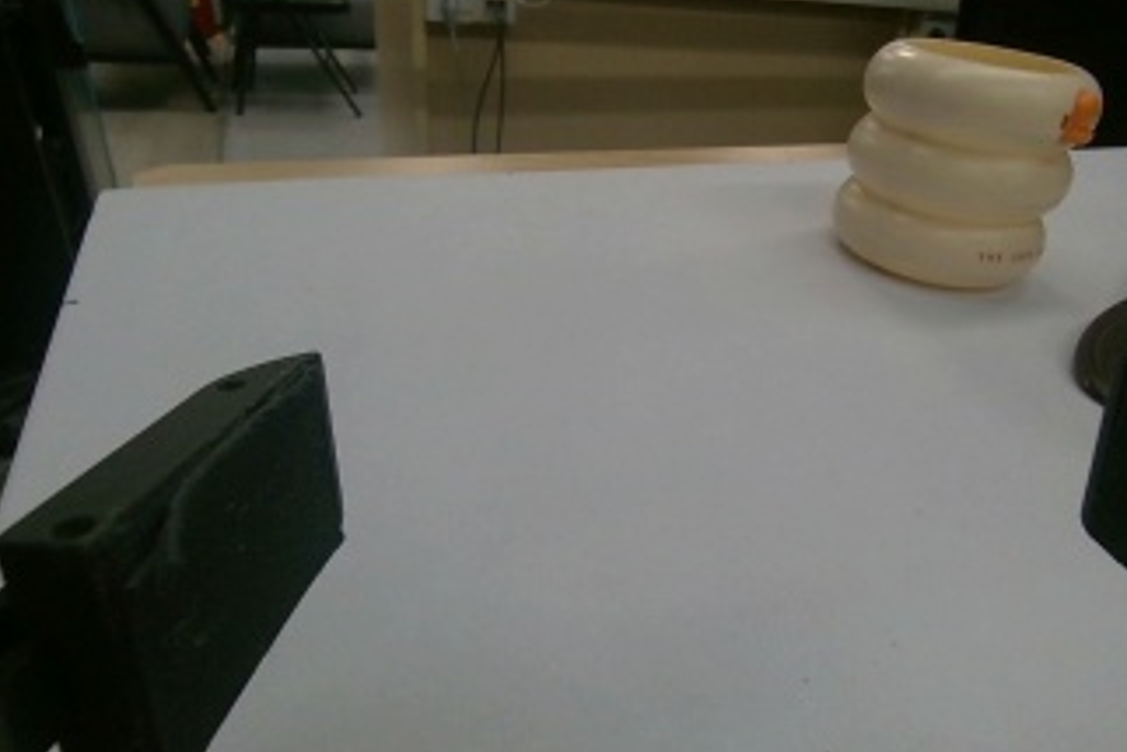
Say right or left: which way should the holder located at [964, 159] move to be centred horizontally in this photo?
left
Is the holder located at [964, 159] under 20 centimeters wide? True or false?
true
